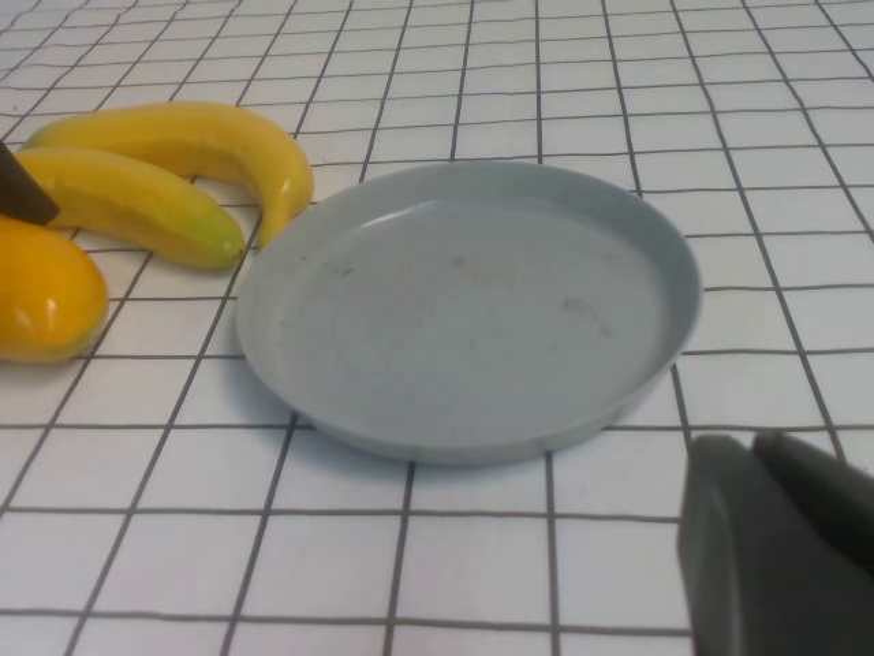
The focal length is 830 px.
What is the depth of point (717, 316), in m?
0.340
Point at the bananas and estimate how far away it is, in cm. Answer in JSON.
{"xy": [178, 135], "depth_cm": 43.4}
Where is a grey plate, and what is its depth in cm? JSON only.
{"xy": [463, 315], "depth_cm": 35.2}
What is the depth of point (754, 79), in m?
0.492
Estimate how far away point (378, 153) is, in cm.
47.0
